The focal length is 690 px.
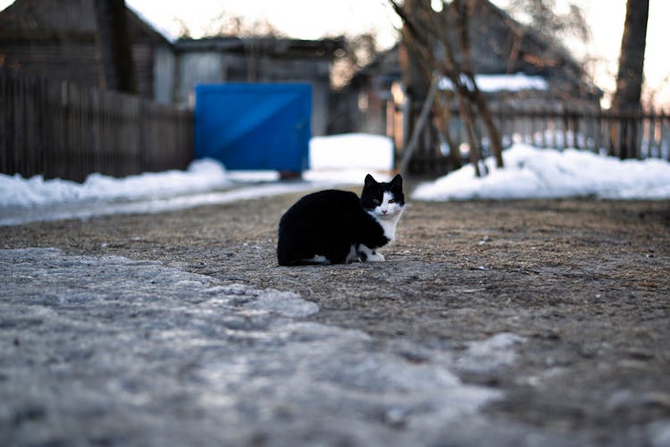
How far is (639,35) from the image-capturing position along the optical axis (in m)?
16.7

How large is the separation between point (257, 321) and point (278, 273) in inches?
46.9

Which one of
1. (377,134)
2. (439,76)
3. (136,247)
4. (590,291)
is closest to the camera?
(590,291)

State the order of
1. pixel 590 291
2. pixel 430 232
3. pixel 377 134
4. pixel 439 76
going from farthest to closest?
pixel 377 134, pixel 439 76, pixel 430 232, pixel 590 291

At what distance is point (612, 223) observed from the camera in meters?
7.25

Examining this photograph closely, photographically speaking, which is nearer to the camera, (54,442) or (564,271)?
(54,442)

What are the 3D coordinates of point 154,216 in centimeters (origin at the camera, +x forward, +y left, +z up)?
(781, 206, 8)

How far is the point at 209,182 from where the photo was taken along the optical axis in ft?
46.2

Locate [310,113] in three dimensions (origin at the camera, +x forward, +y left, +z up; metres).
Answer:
(16.52, 0.59, 2.64)

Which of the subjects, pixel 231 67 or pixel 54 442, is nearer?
pixel 54 442

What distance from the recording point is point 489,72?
1336 inches

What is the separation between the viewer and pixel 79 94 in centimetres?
1111

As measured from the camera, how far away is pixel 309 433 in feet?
5.94

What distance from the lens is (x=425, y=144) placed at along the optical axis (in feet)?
53.4

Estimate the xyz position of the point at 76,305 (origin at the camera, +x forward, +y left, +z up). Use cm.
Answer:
(325, 122, -39)

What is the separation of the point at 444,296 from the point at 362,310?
0.55m

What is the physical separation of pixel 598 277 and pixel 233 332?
95.0 inches

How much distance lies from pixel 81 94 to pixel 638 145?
12719 mm

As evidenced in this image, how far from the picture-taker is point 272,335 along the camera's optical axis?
276 cm

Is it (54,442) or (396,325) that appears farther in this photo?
(396,325)

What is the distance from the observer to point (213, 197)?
10.7m

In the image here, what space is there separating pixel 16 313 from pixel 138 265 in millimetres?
1428

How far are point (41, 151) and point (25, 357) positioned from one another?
331 inches
